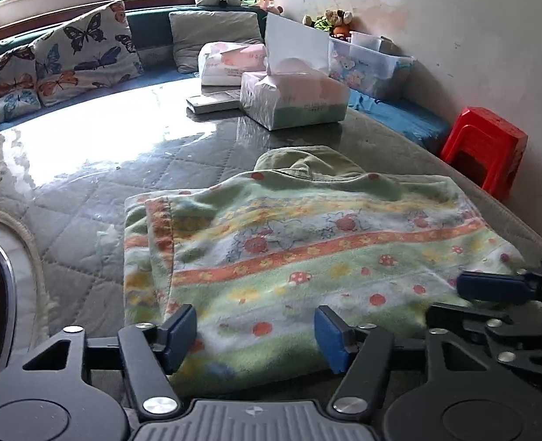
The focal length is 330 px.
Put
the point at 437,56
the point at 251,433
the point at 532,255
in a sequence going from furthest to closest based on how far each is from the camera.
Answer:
the point at 437,56, the point at 532,255, the point at 251,433

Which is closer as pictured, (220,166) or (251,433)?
(251,433)

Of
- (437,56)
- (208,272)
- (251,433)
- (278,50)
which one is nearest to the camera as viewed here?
(251,433)

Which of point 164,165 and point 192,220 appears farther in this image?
point 164,165

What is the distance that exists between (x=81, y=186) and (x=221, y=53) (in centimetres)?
34.6

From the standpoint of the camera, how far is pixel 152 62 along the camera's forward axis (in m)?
1.697

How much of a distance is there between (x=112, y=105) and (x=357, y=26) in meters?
1.811

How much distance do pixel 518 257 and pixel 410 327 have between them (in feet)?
0.475

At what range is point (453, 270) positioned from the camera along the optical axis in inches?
8.42

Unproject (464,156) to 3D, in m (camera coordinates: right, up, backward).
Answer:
(0.833, 0.278, -1.203)

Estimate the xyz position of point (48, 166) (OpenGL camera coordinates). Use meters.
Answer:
(-0.244, 0.062, -0.296)

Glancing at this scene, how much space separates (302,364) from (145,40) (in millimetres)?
2006

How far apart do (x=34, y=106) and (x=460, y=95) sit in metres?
2.114

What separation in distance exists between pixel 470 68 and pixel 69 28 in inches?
81.07

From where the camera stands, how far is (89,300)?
0.602ft

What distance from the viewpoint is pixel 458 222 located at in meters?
0.264

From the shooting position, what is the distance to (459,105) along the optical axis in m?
1.399

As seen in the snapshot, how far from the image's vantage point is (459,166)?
1.233m

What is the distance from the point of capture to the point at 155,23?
160.5 cm

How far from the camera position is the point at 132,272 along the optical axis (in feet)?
0.627

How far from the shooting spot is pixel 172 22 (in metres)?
1.637

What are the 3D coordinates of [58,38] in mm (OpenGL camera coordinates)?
(-1096, 970, -1236)
